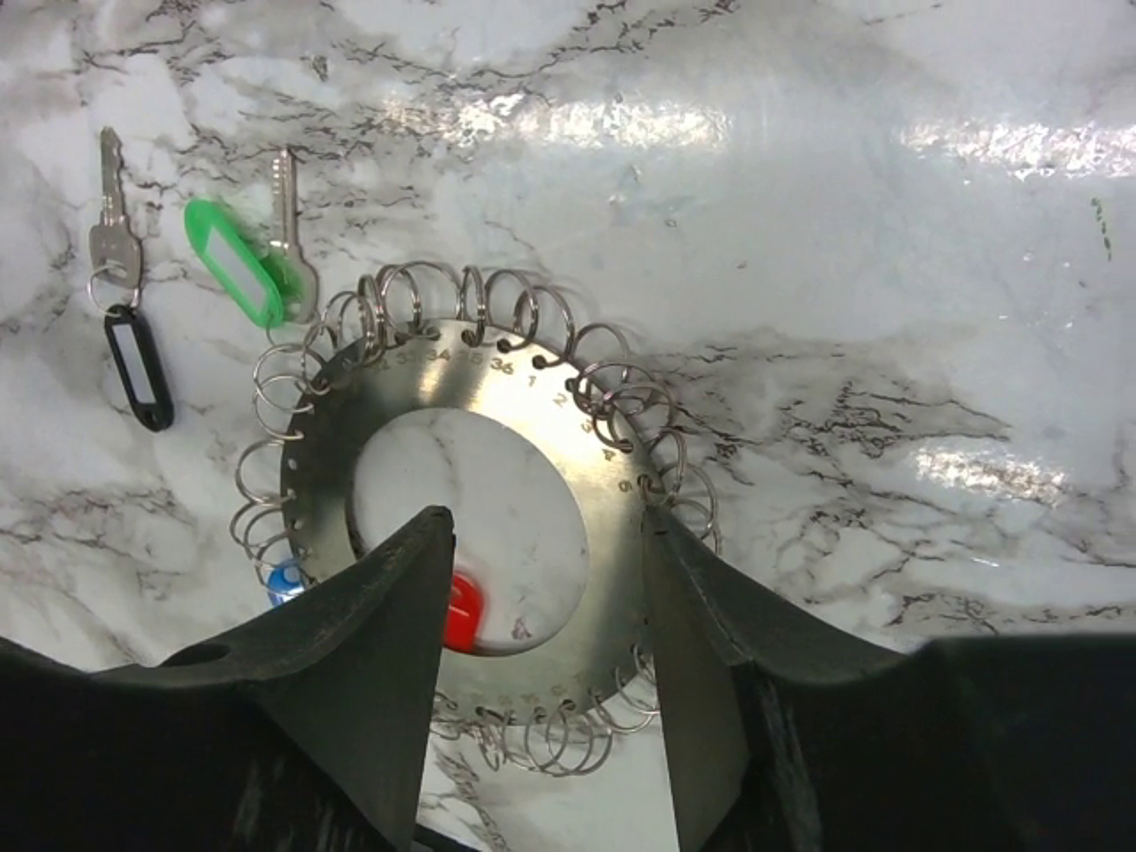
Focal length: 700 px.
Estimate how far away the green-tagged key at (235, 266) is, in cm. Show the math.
Real size ~ 4.8 cm
Opposite edges: (190, 205), (277, 324)
Apparent size = sqrt((277 - 190)**2 + (324 - 205)**2) = 147 px
Distance from the camera = focal length * real size / apparent size = 700 * 4.8 / 147 = 22.9 cm
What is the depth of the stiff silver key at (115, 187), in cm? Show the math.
Real size ~ 5.2 cm
Opposite edges: (115, 132), (115, 283)
Apparent size = 283 - 132 = 151 px
Distance from the camera = focal length * real size / apparent size = 700 * 5.2 / 151 = 24.1 cm
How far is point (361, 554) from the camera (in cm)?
24.8
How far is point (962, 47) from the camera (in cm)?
14.6
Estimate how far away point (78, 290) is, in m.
0.26
